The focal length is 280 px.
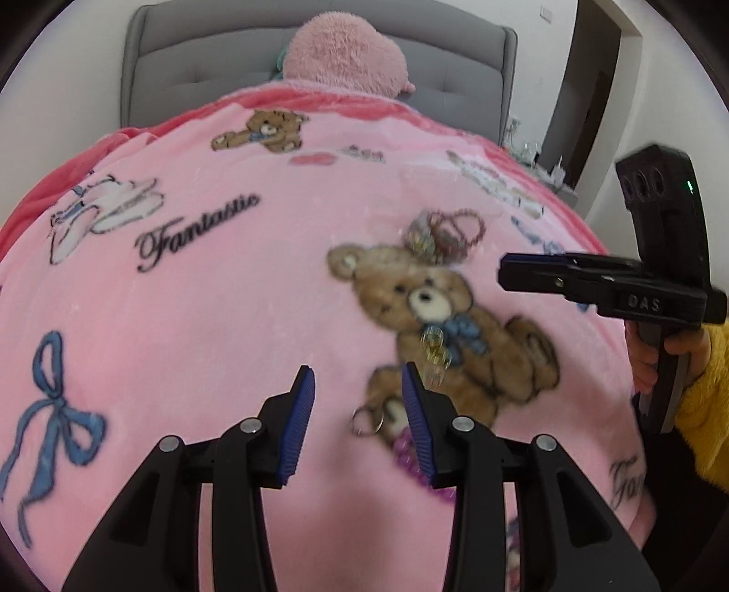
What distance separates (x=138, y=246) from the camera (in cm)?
22.0

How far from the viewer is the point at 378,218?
32.8 cm

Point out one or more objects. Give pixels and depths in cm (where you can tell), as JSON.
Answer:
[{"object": "grey headboard", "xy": [196, 63]}, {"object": "pink blanket", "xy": [228, 318], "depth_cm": 19.9}, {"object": "fluffy pink pillow", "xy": [346, 50]}, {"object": "small silver ring", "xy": [367, 421]}, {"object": "gold earring", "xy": [433, 351], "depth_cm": 20.9}]

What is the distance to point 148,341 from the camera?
0.552 feet

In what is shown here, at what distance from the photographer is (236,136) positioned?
45.5cm

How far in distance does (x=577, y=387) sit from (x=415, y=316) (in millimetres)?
179

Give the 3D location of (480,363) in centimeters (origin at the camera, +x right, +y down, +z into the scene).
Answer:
(9.5, 4.5, 20.6)

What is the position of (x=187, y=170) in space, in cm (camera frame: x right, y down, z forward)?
(-26.8, -21.1, 33.5)

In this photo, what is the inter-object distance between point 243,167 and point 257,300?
0.892ft

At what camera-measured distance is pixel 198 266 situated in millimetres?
227

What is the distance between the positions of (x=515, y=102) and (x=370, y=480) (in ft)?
5.21

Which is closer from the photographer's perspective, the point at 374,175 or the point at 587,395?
the point at 587,395

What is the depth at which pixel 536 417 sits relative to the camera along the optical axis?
0.18m

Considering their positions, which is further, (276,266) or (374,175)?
(374,175)

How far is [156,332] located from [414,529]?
0.737ft

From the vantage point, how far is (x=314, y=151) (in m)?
0.45

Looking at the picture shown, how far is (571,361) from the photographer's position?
0.22m

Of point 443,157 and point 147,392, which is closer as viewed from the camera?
point 147,392
